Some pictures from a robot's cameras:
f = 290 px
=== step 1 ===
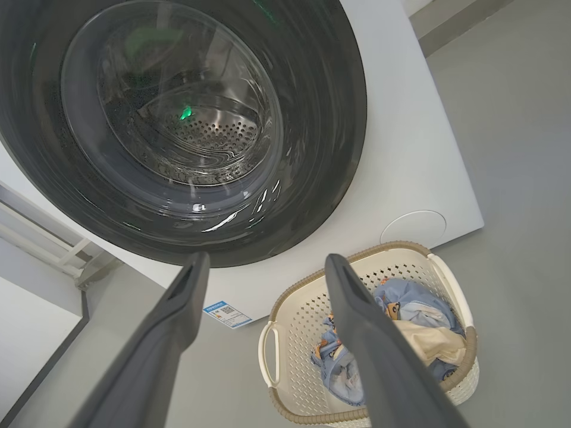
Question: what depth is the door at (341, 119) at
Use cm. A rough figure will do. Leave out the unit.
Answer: 33

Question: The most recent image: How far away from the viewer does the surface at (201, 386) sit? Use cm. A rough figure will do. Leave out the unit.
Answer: 67

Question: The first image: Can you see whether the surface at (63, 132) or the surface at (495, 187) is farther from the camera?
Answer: surface at (495, 187)

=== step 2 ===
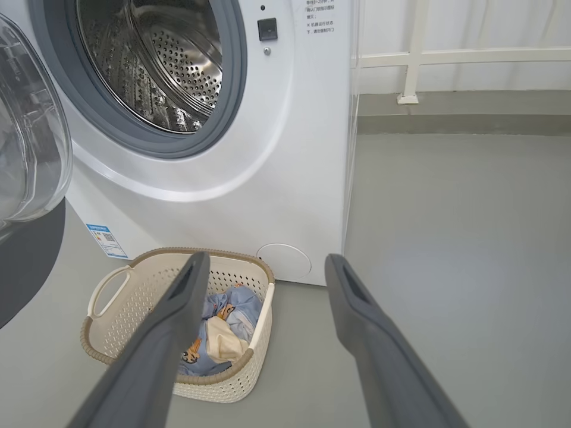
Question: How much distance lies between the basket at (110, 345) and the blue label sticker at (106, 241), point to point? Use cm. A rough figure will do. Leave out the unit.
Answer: 28

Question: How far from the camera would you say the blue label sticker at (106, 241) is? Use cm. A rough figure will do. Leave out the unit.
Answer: 64

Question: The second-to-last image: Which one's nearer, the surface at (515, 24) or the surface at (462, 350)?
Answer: surface at (462, 350)

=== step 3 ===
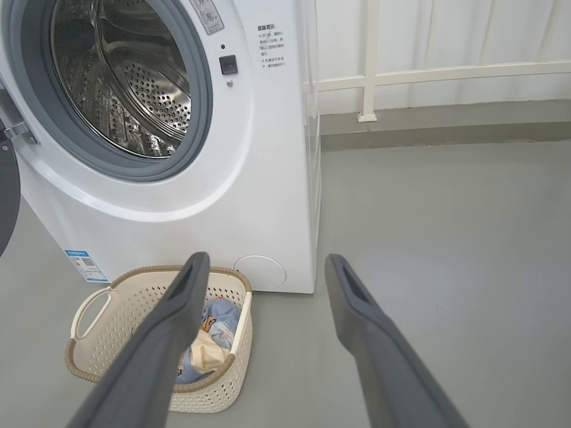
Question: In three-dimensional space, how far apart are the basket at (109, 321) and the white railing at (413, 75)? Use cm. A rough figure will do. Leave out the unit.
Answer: 113

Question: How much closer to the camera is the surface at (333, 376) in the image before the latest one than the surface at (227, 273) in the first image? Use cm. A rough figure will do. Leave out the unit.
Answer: 10

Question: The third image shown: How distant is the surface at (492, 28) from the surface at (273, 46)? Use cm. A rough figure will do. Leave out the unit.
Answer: 93

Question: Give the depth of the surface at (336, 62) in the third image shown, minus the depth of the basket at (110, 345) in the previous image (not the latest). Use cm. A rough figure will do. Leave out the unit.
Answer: 63

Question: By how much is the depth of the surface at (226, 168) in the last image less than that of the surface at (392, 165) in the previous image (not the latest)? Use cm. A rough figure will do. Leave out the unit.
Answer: 46

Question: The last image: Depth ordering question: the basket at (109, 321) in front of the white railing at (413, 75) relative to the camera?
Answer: yes

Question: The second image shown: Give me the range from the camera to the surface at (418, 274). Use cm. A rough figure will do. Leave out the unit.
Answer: 59

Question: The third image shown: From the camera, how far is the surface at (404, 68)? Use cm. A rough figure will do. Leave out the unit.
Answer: 106

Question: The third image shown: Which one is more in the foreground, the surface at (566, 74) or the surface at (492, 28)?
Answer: surface at (492, 28)

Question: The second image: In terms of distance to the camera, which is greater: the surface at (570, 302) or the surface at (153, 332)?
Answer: surface at (570, 302)

